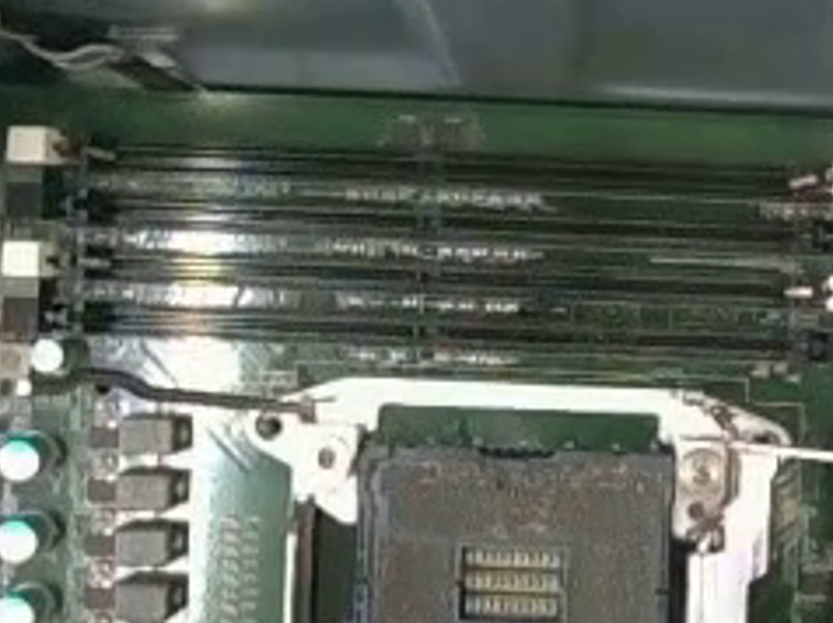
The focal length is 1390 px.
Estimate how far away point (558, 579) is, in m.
0.26
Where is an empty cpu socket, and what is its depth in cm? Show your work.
Pixel: (512, 565)
Edges: (358, 593), (666, 599)
Size in the image = √((666 − 358)² + (599 − 593)²) = 308 px
True size ≈ 5.8 cm
Distance = focal length × true size / size in the image = 1390 × 5.8 / 308 = 26.2 cm
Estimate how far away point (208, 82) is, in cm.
26.0
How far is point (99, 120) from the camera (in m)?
0.26
